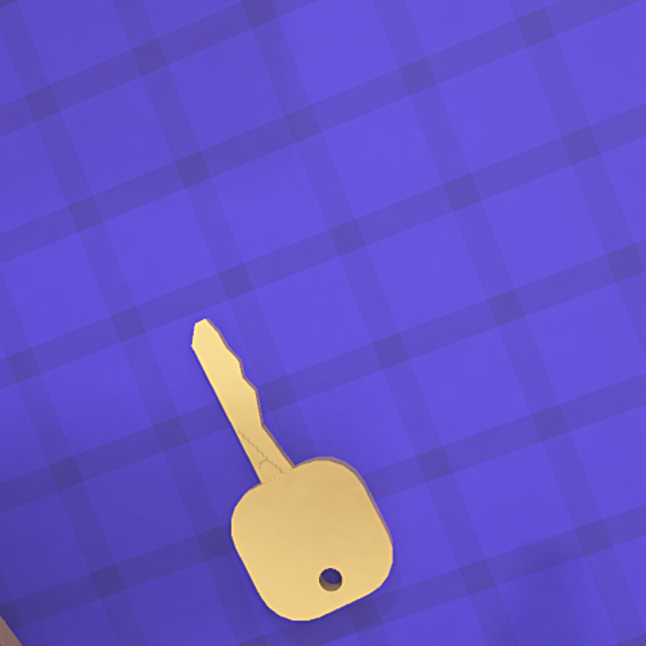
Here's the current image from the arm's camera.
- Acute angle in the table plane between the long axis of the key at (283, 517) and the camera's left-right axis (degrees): 63
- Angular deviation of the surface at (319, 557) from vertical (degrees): 90
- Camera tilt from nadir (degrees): 8
